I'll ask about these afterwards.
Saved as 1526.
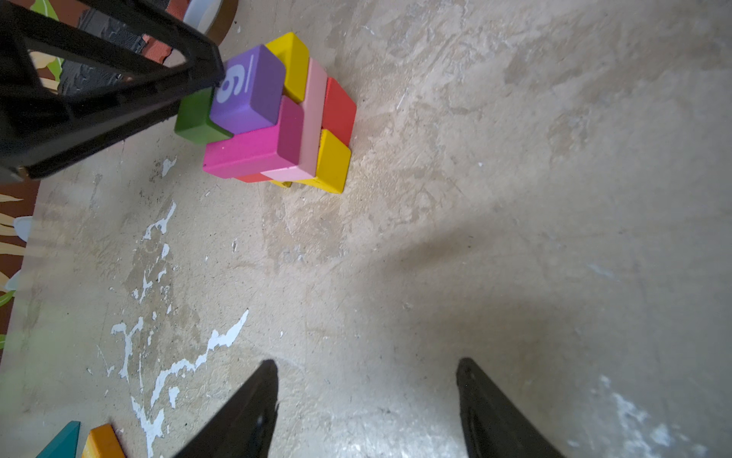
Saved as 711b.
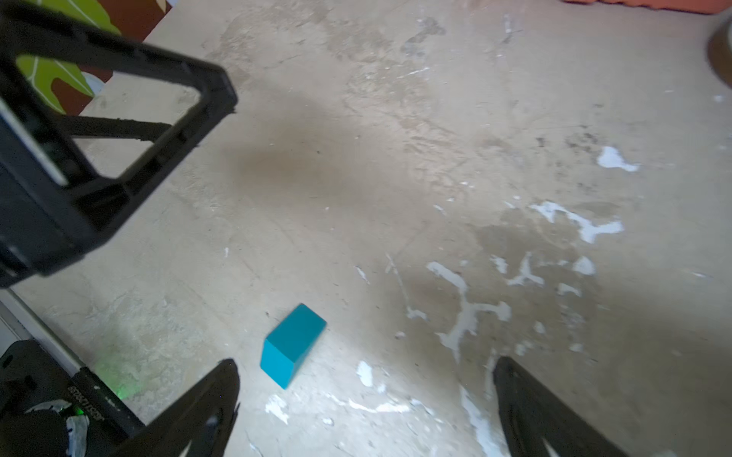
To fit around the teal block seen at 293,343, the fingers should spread 3 centimeters.
